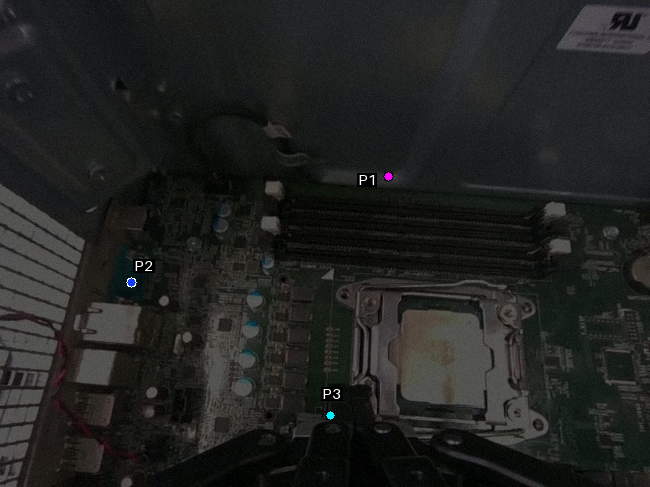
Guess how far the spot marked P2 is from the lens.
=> 0.199 m.
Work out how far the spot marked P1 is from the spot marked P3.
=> 0.139 m.
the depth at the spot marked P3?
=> 0.129 m.
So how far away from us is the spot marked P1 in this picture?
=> 0.225 m.
